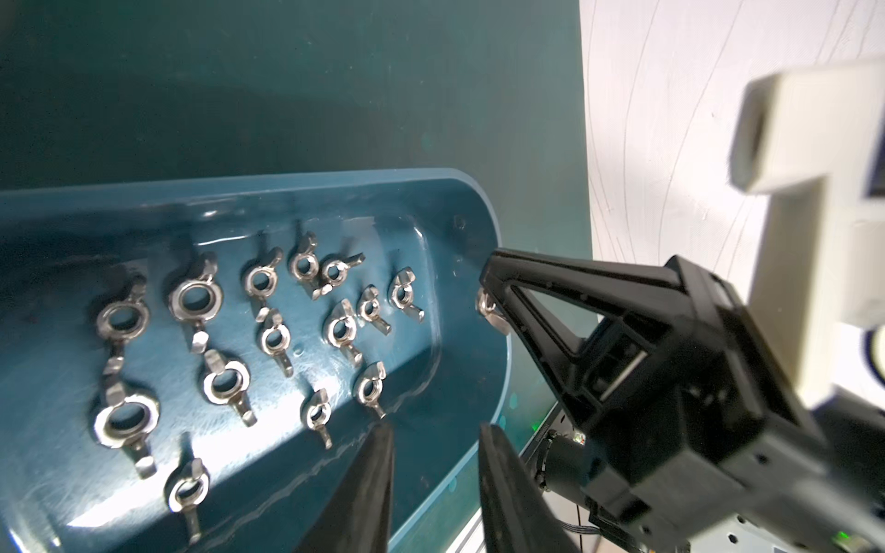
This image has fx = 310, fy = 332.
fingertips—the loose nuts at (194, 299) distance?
12.5 cm
